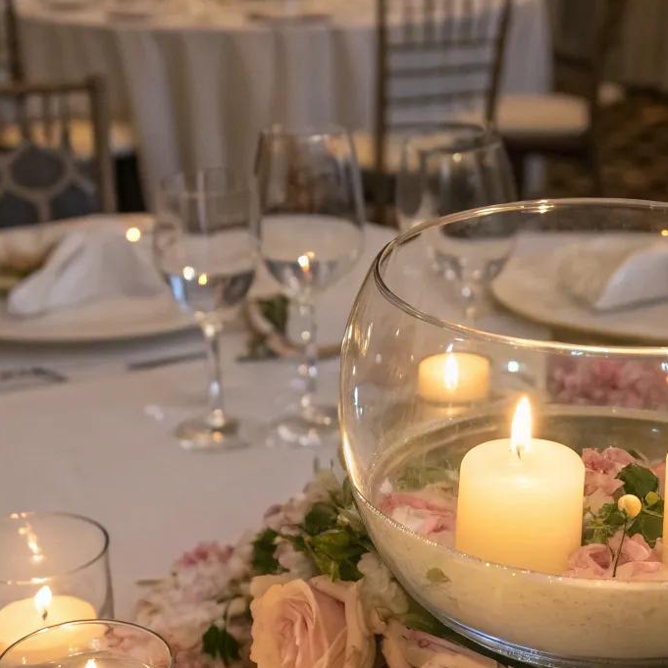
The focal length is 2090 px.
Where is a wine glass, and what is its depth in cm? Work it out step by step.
Pixel: (307, 243)
Edges: (307, 131), (310, 445)
Size in pixels = √((310 − 307)² + (445 − 131)²) = 314 px
Real size ≈ 20.0 cm
Distance = focal length × real size ÷ size in pixels = 2090 × 20.0 ÷ 314 = 133.1 cm
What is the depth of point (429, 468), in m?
0.964
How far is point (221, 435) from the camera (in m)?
1.278
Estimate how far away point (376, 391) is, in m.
0.961
